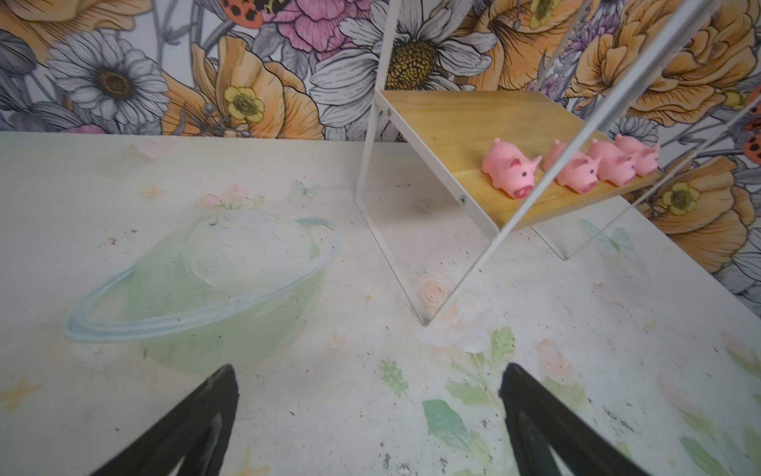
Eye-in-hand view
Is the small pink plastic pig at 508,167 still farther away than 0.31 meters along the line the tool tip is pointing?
no
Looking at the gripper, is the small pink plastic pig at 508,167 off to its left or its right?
right
